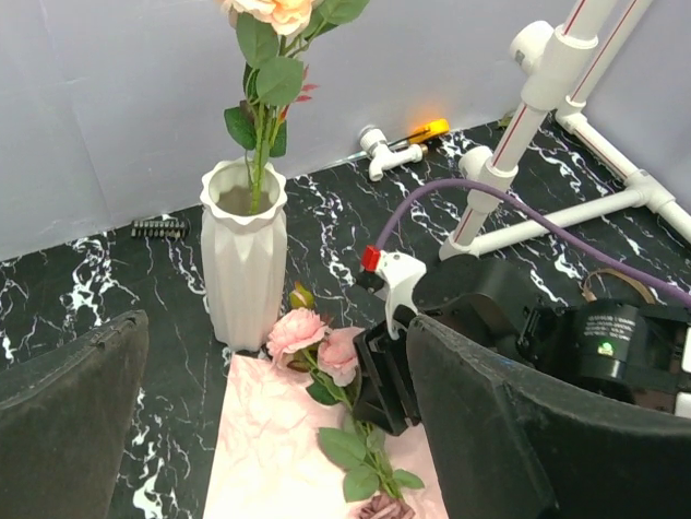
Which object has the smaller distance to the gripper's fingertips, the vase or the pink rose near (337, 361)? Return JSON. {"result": "vase"}
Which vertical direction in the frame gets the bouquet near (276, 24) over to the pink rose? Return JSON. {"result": "down"}
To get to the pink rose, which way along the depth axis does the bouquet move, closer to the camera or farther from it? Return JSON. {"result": "farther"}
